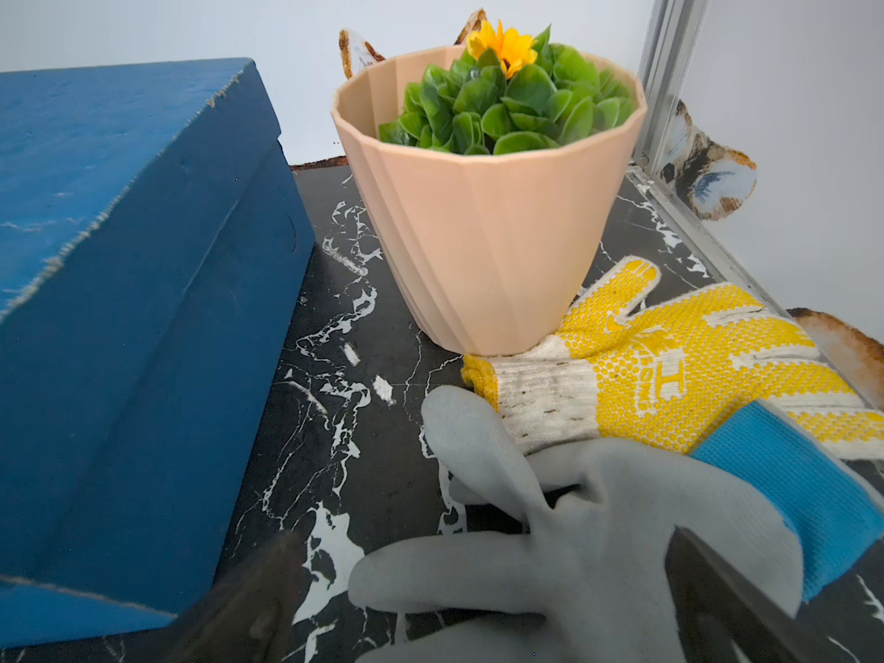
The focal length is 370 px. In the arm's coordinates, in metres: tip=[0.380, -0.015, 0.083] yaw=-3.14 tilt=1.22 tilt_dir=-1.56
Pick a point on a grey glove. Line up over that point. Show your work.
Grey glove: at (601, 546)
Where the gripper would land: (489, 586)
Offset right in the image ≈ 0.040 m
Offset up in the image ≈ 0.012 m
Image right, in the arm's axes = (cos(yaw), sin(yaw)) = (cos(-3.14), sin(-3.14)) = (-1.000, -0.002)
Image up, in the arm's axes = (-sin(yaw), cos(yaw)) = (0.002, -1.000)
Move = offset right · image right + offset up · image up = 0.040 · (-1.000, -0.002) + 0.012 · (0.002, -1.000) = (-0.040, -0.012) m
Target = tip + move = (0.380, -0.015) + (-0.040, -0.012) = (0.340, -0.027) m
Distance to move = √((-0.040)² + (-0.012)²) = 0.042 m
Lined up before the move (within 0.02 m)? 0.042 ≥ 0.02, so no
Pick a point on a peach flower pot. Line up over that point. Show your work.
Peach flower pot: at (487, 201)
Where the gripper would land: (489, 586)
Offset right in the image ≈ 0.000 m
Offset up in the image ≈ 0.094 m
Image right, in the arm's axes = (cos(yaw), sin(yaw)) = (cos(-3.14), sin(-3.14)) = (-1.000, -0.002)
Image up, in the arm's axes = (-sin(yaw), cos(yaw)) = (0.002, -1.000)
Move = offset right · image right + offset up · image up = 0.000 · (-1.000, -0.002) + 0.094 · (0.002, -1.000) = (0.000, -0.094) m
Target = tip + move = (0.380, -0.015) + (0.000, -0.094) = (0.380, -0.109) m
Distance to move = √(0.000² + (-0.094)²) = 0.094 m
Lined up before the move (within 0.02 m)? 0.094 ≥ 0.02, so no
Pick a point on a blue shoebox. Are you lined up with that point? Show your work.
Blue shoebox: at (113, 286)
Where the gripper would land: (489, 586)
Offset right in the image ≈ -0.119 m
Offset up in the image ≈ 0.062 m
Image right, in the arm's axes = (cos(yaw), sin(yaw)) = (cos(-3.14), sin(-3.14)) = (-1.000, -0.002)
Image up, in the arm's axes = (-sin(yaw), cos(yaw)) = (0.002, -1.000)
Move = offset right · image right + offset up · image up = -0.119 · (-1.000, -0.002) + 0.062 · (0.002, -1.000) = (0.119, -0.062) m
Target = tip + move = (0.380, -0.015) + (0.119, -0.062) = (0.499, -0.077) m
Distance to move = √(0.119² + (-0.062)²) = 0.134 m
Lined up (within 0.02 m)? 0.134 ≥ 0.02, so no
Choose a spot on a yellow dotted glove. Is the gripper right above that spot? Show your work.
Yellow dotted glove: at (687, 373)
Where the gripper would land: (489, 586)
Offset right in the image ≈ 0.105 m
Offset up in the image ≈ 0.094 m
Image right, in the arm's axes = (cos(yaw), sin(yaw)) = (cos(-3.14), sin(-3.14)) = (-1.000, -0.002)
Image up, in the arm's axes = (-sin(yaw), cos(yaw)) = (0.002, -1.000)
Move = offset right · image right + offset up · image up = 0.105 · (-1.000, -0.002) + 0.094 · (0.002, -1.000) = (-0.105, -0.094) m
Target = tip + move = (0.380, -0.015) + (-0.105, -0.094) = (0.275, -0.109) m
Distance to move = √((-0.105)² + (-0.094)²) = 0.141 m
Lined up (within 0.02 m)? 0.141 ≥ 0.02, so no
